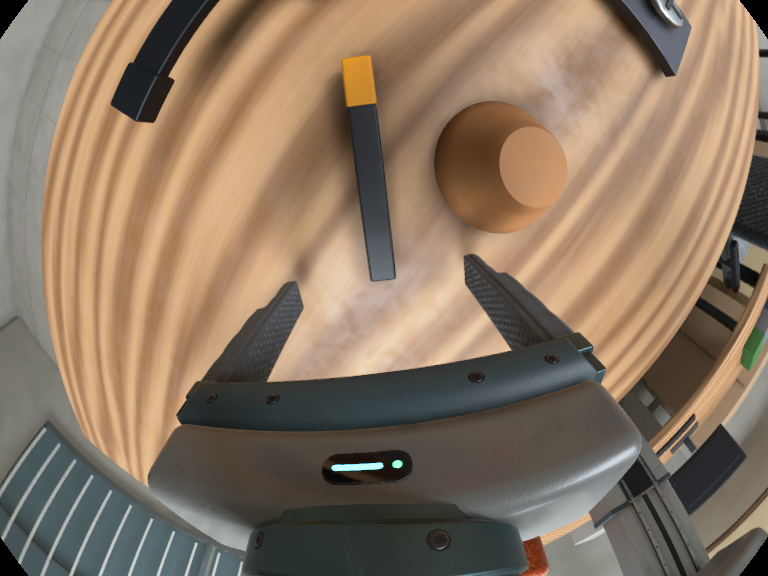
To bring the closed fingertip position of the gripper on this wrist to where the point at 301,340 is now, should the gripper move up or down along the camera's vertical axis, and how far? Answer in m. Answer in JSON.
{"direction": "down", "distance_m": 0.055}

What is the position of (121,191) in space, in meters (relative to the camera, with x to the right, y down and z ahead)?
(-0.282, -0.104, 0.187)

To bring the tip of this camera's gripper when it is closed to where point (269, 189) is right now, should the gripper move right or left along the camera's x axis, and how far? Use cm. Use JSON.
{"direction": "left", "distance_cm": 9.0}

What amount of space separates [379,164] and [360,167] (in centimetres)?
1.3

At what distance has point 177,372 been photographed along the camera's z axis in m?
0.279

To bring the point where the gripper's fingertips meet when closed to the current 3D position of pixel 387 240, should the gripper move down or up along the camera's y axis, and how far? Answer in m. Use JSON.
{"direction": "up", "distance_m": 0.030}

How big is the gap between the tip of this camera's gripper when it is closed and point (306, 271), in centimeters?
6.7

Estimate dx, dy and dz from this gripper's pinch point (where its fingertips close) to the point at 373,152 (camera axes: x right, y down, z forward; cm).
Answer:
(-0.5, -8.8, -3.6)

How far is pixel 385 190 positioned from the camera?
183mm

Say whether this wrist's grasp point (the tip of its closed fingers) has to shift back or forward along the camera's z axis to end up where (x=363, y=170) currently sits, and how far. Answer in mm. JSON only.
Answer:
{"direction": "back", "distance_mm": 31}

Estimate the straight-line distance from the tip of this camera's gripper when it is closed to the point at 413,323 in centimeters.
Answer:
6.2

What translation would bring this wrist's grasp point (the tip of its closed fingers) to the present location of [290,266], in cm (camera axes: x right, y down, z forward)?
(-7.8, -1.4, 1.8)

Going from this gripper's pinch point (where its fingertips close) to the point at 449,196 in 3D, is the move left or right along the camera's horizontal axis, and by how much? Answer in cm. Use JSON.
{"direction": "right", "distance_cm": 5.1}

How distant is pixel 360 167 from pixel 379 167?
1.3 cm

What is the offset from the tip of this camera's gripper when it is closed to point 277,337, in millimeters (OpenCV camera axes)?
(-63, 35, -51)

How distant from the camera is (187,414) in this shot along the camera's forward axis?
0.216 ft

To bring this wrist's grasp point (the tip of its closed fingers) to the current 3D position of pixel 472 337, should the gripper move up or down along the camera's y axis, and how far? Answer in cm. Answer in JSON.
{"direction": "down", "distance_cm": 5.3}

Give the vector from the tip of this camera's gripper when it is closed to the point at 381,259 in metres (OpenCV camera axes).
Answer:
(0.000, -0.016, -0.006)

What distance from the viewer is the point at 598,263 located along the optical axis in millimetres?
227

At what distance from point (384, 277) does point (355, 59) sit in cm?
16.4
